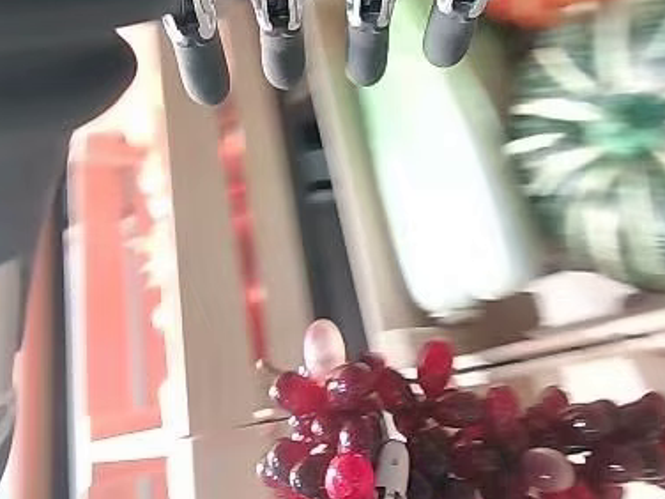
<question>How far is the point at (370,429) from where the picture was taken? Roughly is fine.</question>
<answer>269 millimetres</answer>
<question>How far is the point at (577,99) from where the picture was taken? Roughly is fine.</question>
<answer>385 millimetres</answer>
<question>How far is the point at (664,172) from where the picture was taken? Roughly is fine.</question>
<answer>343 millimetres</answer>
<question>How far is the point at (372,176) from where the picture was taken? Roughly is fine.</question>
<answer>506 millimetres</answer>
